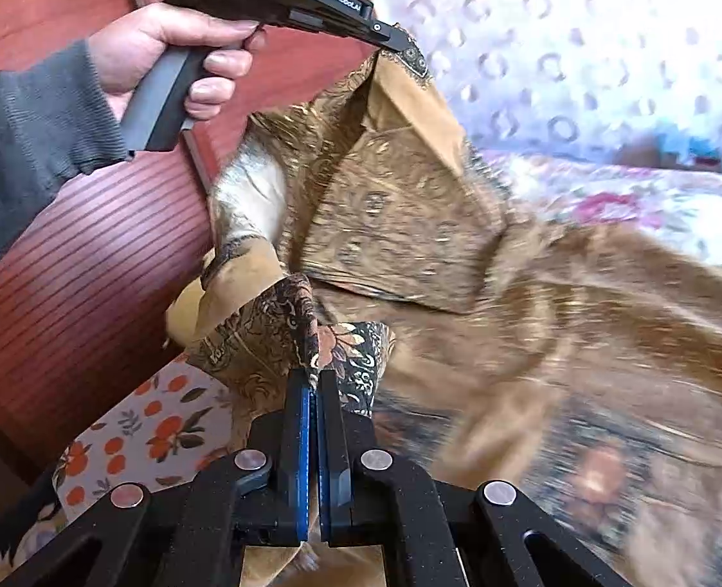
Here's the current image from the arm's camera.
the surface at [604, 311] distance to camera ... 24.1 centimeters.
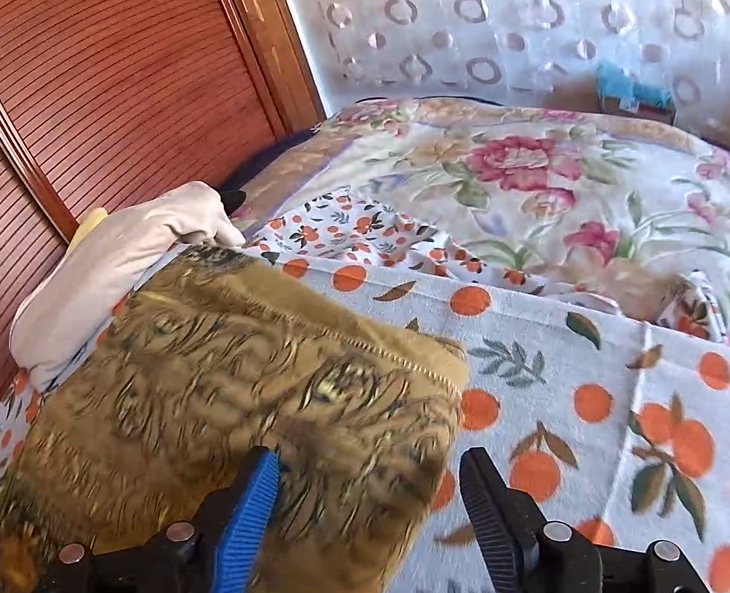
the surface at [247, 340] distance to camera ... 13.8 centimeters.
